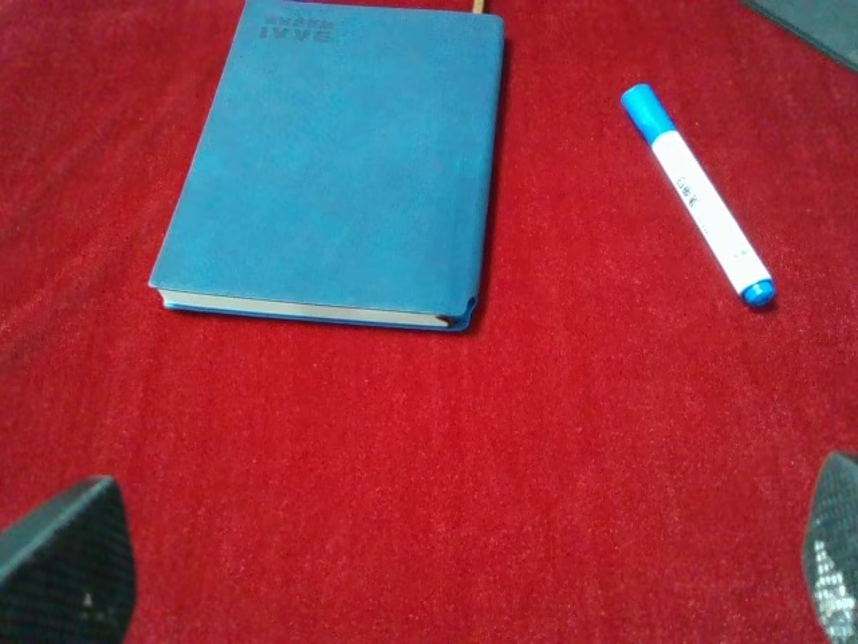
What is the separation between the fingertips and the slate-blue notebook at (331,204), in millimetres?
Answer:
297 millimetres.
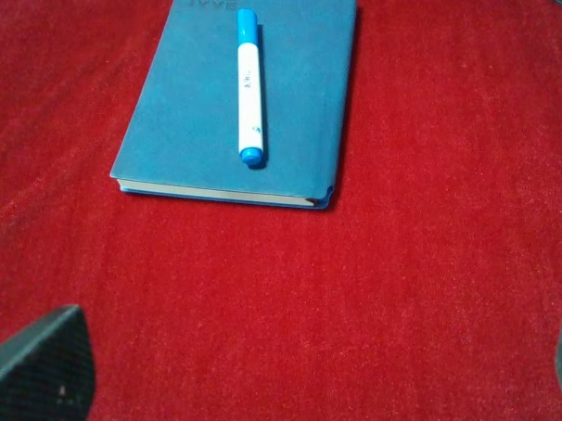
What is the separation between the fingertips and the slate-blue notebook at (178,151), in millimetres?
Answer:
289 millimetres.
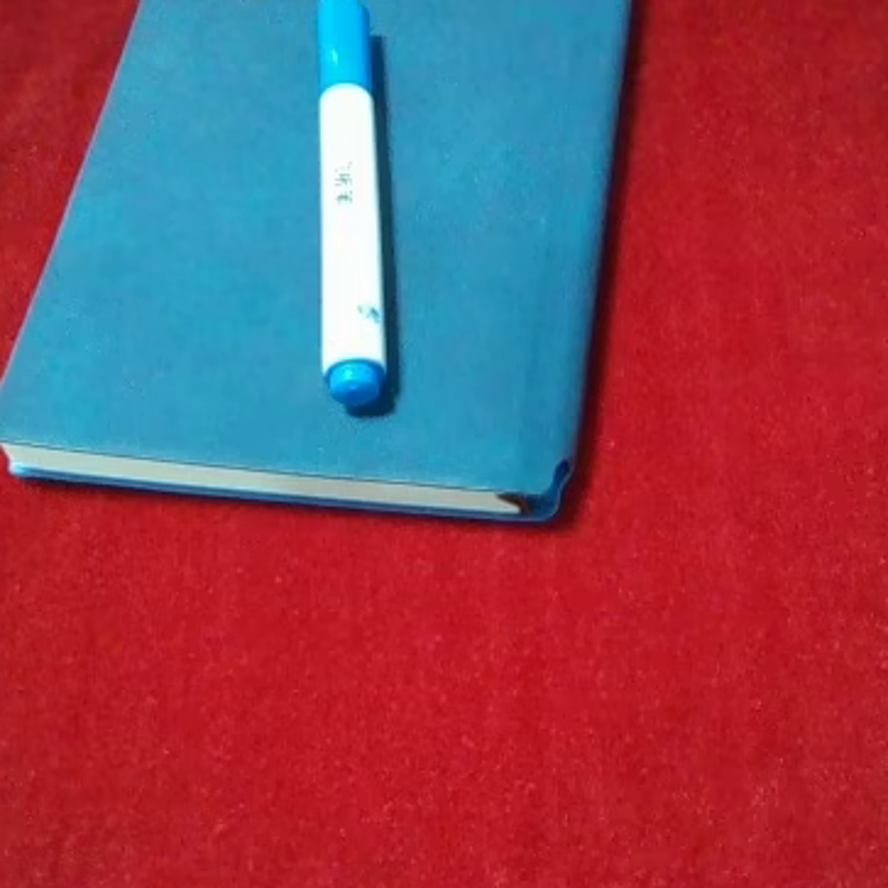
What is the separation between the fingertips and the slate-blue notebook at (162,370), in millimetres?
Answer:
290 millimetres.
